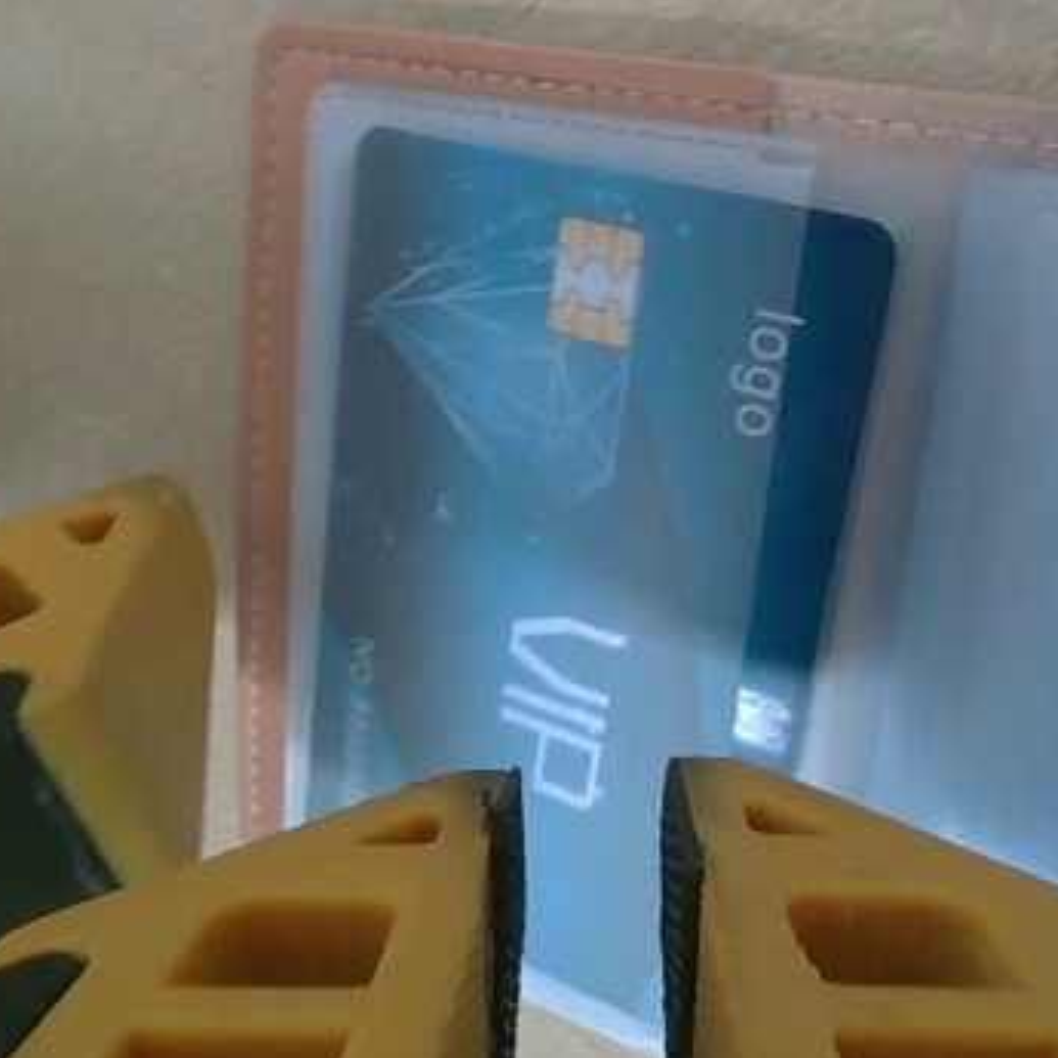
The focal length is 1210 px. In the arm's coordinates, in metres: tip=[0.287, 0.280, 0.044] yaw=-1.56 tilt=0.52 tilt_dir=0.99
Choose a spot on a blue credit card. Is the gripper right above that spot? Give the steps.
Blue credit card: at (605, 375)
Where the gripper would land: (707, 694)
Error right in the image ≈ -0.010 m
Error up in the image ≈ 0.030 m
Image right, in the arm's axes = (cos(yaw), sin(yaw)) = (cos(-1.56), sin(-1.56)) = (0.011, -1.000)
Image up, in the arm's axes = (-sin(yaw), cos(yaw)) = (1.000, 0.011)
Move = error right × image right + error up × image up = -0.010 × (0.011, -1.000) + 0.030 × (1.000, 0.011) = (0.030, 0.010) m
Target = tip + move = (0.287, 0.280) + (0.030, 0.010) = (0.317, 0.290) m
Distance to move = √(0.030² + 0.010²) = 0.032 m
Lined up (within 0.02 m)? 0.032 ≥ 0.02, so no
